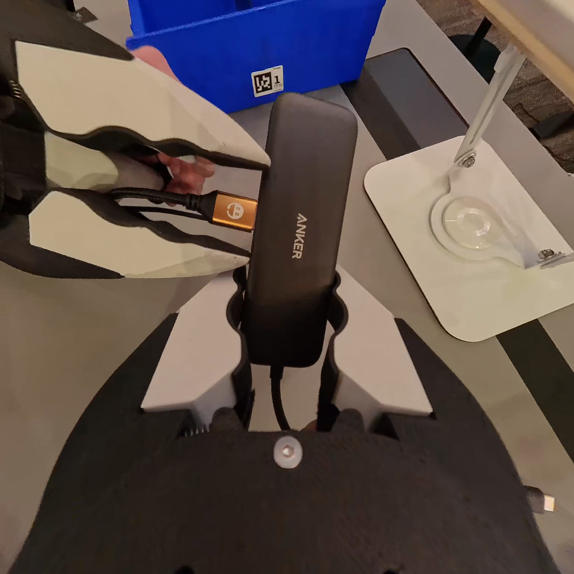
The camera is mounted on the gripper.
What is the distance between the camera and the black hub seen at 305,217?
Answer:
About 10.7cm.
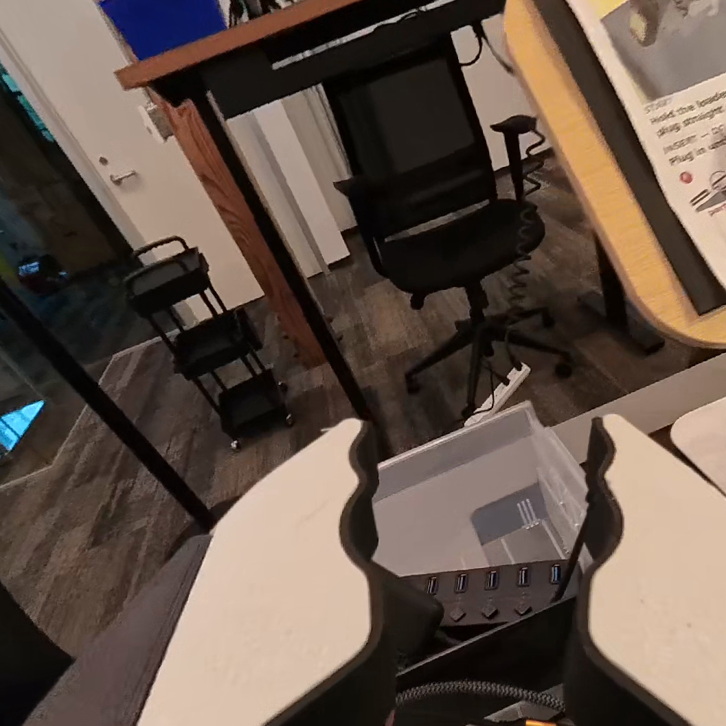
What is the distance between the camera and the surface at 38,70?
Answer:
About 356.9cm.
